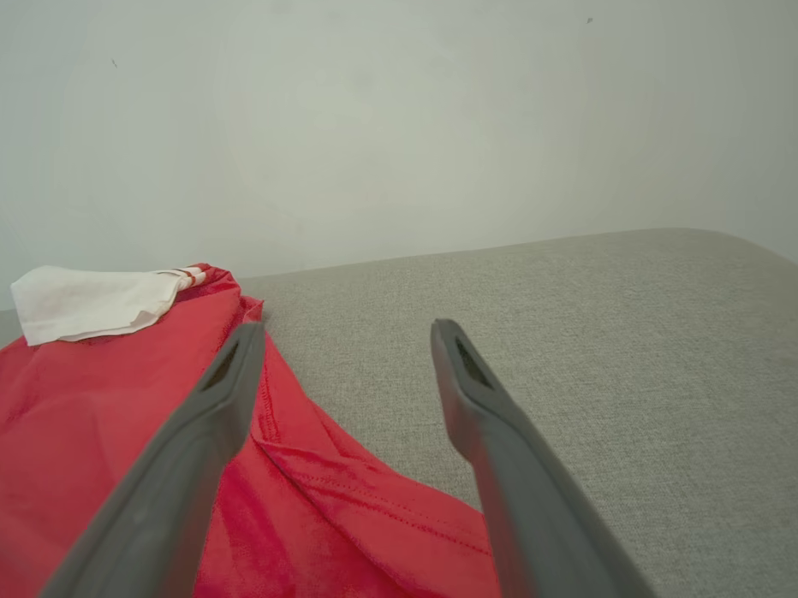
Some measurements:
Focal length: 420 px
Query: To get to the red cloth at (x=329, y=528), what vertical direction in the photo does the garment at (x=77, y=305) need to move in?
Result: Down
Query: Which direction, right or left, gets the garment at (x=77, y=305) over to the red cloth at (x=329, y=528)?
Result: Right
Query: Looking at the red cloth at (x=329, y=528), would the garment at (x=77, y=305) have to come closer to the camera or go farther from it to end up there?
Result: Closer
